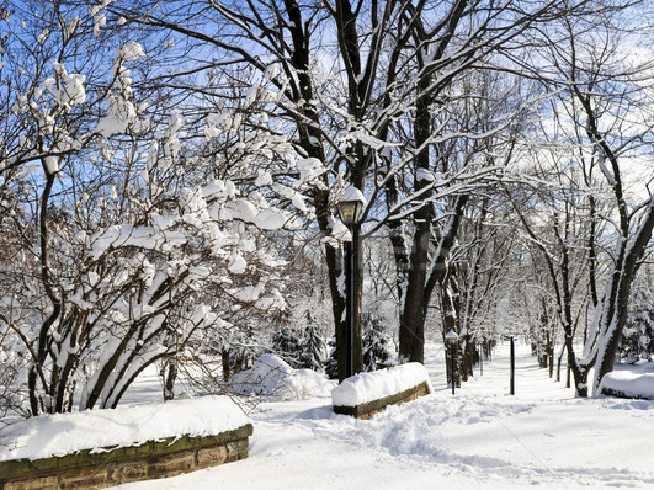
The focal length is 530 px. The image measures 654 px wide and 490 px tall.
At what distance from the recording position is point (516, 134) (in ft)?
36.3

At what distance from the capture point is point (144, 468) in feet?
14.2

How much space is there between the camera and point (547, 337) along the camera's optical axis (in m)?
32.5

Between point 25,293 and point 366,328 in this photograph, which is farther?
point 366,328

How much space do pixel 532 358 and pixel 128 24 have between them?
57136 millimetres

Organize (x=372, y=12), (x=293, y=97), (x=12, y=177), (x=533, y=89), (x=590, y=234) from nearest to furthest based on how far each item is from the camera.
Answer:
(x=12, y=177)
(x=293, y=97)
(x=372, y=12)
(x=533, y=89)
(x=590, y=234)

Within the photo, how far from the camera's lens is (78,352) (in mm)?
4588

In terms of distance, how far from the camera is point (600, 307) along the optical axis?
15738 mm

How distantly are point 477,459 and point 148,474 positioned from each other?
9.96ft

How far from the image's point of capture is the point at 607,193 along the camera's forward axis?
11.1 metres

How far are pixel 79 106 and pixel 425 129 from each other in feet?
25.3

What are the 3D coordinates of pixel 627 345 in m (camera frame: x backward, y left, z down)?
(-38.62, -21.74, 7.26)

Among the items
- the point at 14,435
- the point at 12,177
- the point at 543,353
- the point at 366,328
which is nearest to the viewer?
the point at 14,435

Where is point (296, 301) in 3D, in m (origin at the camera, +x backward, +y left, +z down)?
(-18.69, 1.08, 1.97)

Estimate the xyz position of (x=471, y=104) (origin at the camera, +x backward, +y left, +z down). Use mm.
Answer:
(-14924, -4039, -3952)

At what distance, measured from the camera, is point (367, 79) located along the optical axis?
940cm

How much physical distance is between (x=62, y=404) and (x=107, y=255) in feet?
4.77

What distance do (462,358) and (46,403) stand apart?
2415 cm

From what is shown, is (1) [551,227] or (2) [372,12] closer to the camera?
(2) [372,12]

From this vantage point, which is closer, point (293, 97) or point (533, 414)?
point (533, 414)

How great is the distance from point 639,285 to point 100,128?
33709 mm

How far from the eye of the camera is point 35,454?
378 cm

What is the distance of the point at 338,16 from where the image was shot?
27.8 feet
